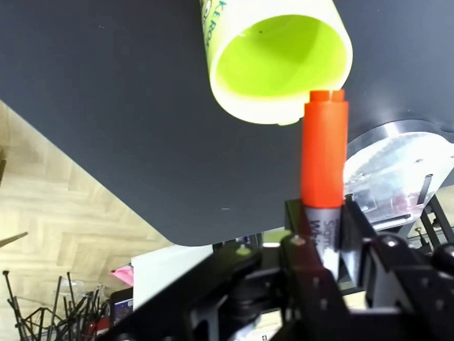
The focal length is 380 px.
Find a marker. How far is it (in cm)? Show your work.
Position in the image: (326, 108)
Opposite edges: (301, 182), (343, 184)
Span in the image = sqrt((343 - 301)^2 + (184 - 182)^2) = 42 px
Real span: about 1.7 cm
Depth = focal length * real span / span in the image = 380 * 1.7 / 42 = 15.4 cm
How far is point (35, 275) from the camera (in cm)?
247.0
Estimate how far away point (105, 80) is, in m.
0.325
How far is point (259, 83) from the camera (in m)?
0.268
